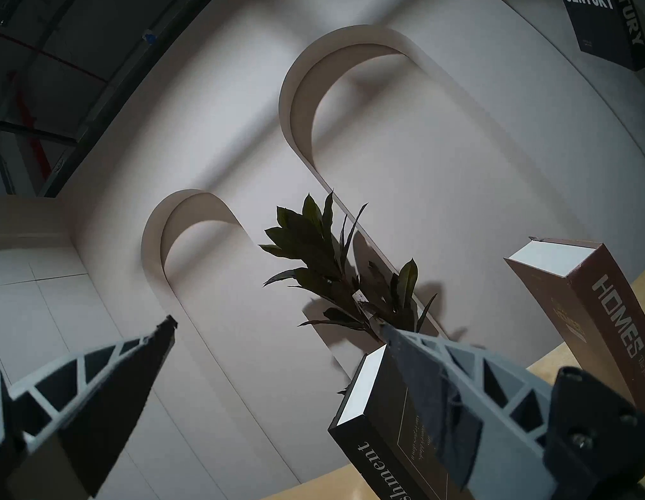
Can you tell how far the spot at (482, 14) is from the camera?
1.33 m.
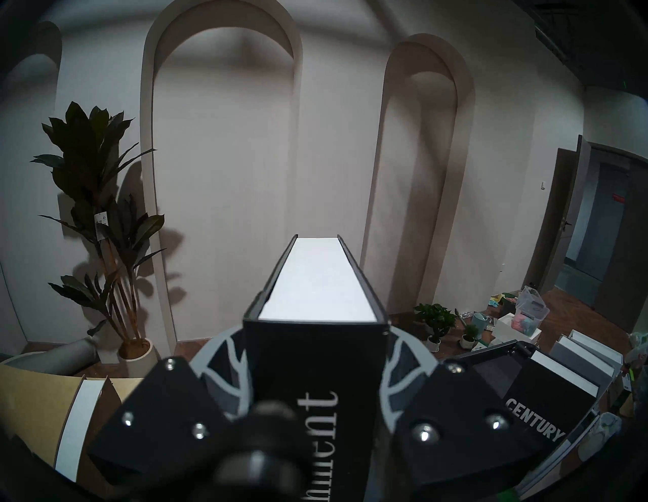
Can you tell how far the spot at (423, 198) is from the camera?
1.93 m.
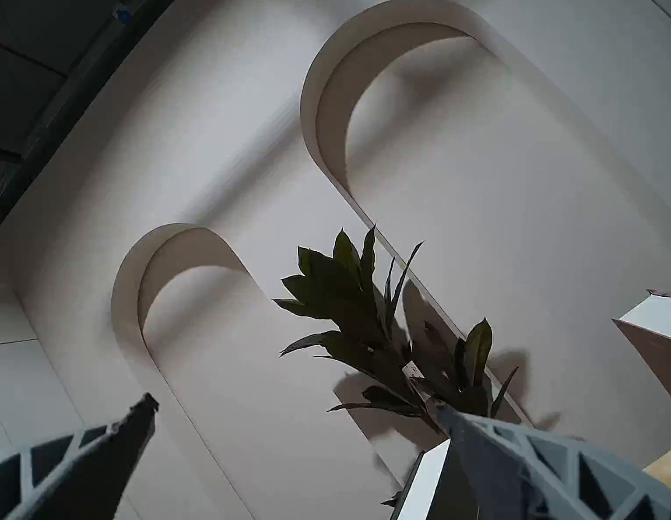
Can you tell how far the spot at (349, 323) is from the camera?
1.29 m.
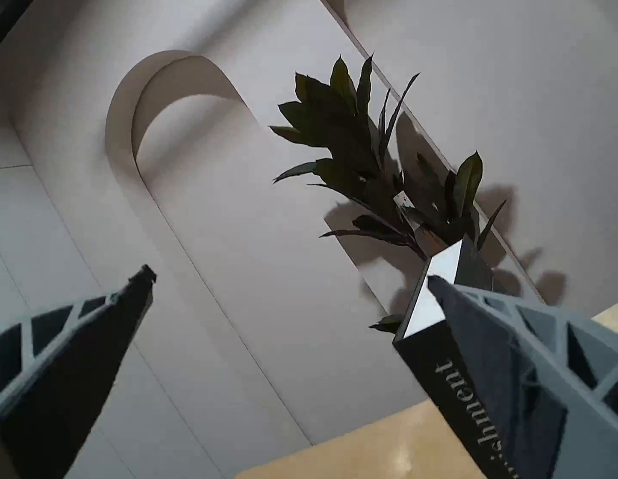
Can you tell how far the spot at (288, 415) is from the camera?
2.11 m.
